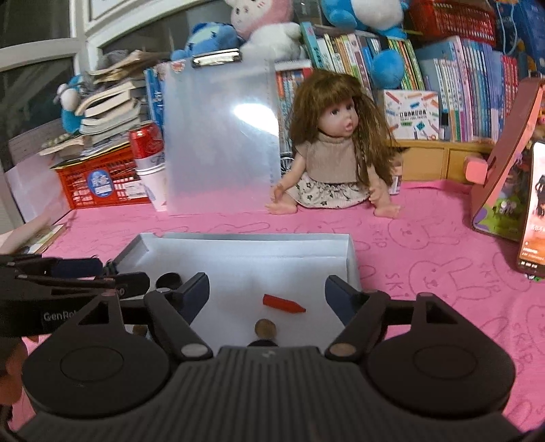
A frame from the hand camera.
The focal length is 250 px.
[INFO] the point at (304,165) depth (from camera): 0.435 metres.
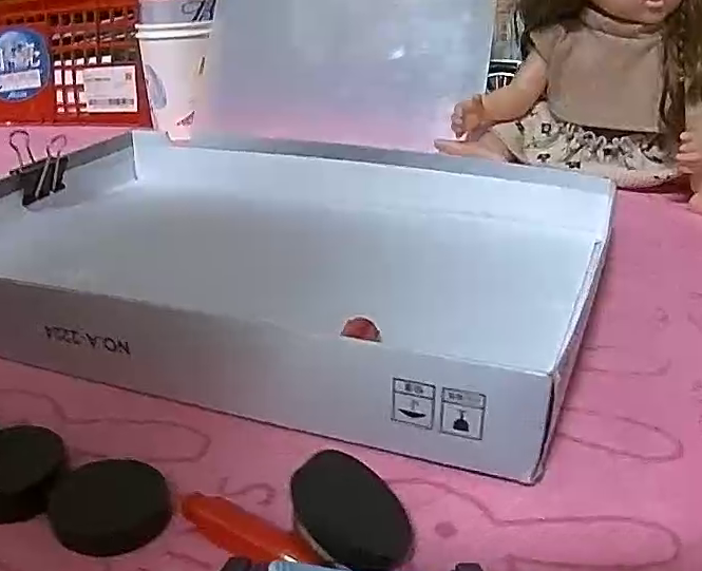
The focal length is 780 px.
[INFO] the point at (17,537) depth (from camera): 0.192 metres.
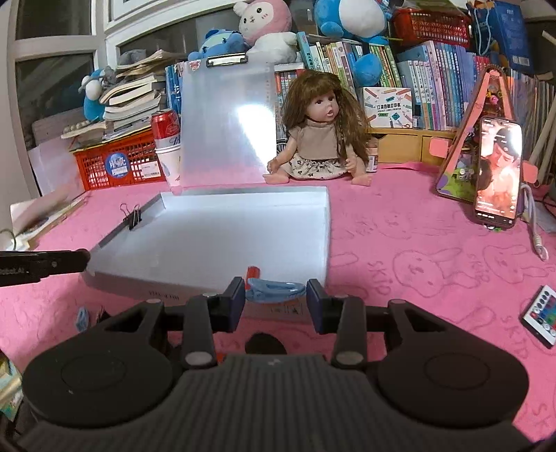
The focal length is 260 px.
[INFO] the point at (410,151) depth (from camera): 0.540 metres.
